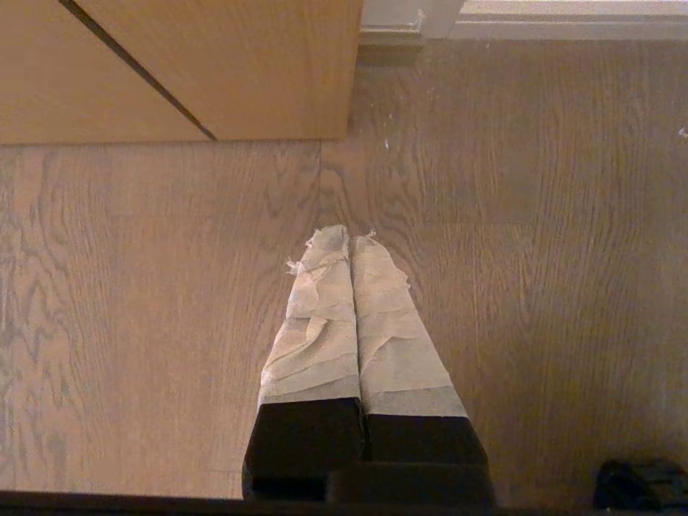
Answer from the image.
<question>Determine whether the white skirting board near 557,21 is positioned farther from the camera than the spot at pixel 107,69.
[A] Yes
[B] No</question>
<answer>A</answer>
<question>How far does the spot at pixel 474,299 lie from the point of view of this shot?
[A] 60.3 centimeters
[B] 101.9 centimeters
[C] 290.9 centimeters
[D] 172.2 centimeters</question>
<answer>A</answer>
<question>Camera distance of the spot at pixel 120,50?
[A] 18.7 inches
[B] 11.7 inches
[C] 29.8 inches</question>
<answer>B</answer>
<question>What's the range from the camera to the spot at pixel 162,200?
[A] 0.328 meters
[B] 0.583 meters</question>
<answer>B</answer>
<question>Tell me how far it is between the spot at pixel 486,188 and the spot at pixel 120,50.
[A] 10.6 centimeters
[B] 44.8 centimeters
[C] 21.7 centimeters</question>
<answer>B</answer>
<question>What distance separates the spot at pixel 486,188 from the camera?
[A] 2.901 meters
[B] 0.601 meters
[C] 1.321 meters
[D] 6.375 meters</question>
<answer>B</answer>
